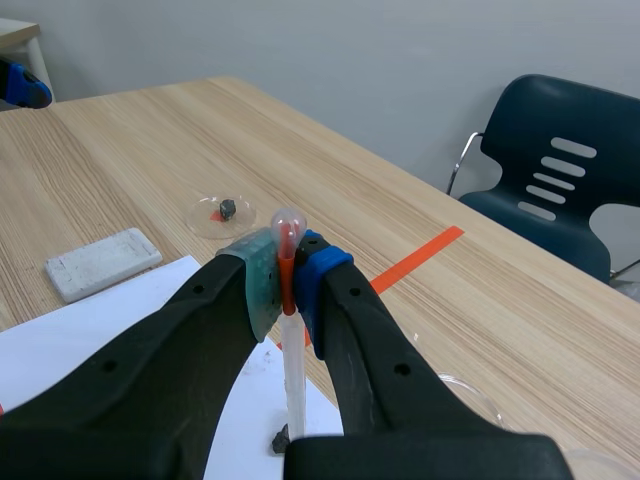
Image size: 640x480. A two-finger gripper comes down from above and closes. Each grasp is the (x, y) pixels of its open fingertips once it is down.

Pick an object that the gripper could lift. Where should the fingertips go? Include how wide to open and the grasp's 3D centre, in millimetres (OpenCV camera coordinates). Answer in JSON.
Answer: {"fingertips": [[214, 218], [241, 210]], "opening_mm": 39, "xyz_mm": [-130, -31, 518]}

